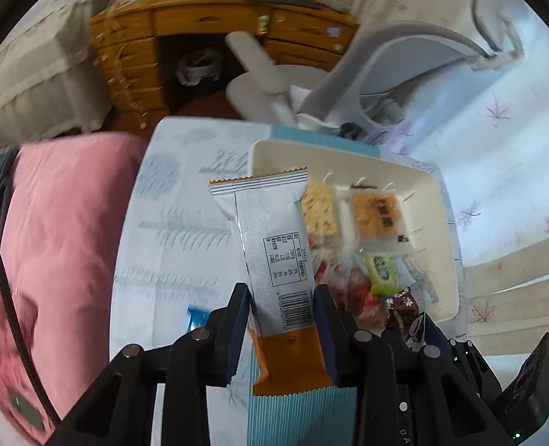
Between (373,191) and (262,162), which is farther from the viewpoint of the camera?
(373,191)

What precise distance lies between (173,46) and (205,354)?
1342 mm

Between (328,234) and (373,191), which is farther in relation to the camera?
(373,191)

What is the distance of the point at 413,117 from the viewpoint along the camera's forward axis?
624 mm

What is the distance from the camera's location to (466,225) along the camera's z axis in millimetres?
400

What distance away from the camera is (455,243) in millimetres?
402

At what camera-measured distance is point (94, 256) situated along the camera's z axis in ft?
1.361

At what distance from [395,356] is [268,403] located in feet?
0.861

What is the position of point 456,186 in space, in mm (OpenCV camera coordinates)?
(445, -94, 443)

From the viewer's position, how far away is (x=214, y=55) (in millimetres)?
1155

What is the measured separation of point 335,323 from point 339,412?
0.291 metres

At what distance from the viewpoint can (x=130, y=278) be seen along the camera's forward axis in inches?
10.81

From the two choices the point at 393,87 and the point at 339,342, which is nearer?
the point at 339,342

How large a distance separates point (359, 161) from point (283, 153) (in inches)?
4.48

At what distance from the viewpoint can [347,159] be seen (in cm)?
32.5

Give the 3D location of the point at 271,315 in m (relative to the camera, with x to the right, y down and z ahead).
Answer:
(-0.002, 0.048, 0.117)

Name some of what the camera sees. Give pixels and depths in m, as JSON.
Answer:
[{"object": "cream tray", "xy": [430, 221], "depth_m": 0.348}]

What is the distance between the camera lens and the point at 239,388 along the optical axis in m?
0.246
